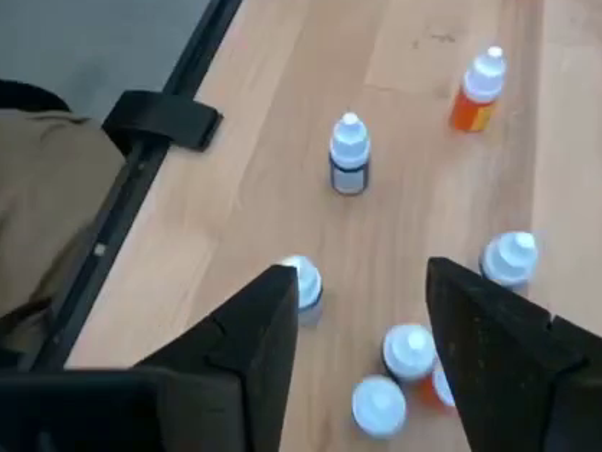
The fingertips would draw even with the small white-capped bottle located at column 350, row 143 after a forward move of 92 mm.
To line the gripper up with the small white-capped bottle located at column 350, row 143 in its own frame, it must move 8 mm up.
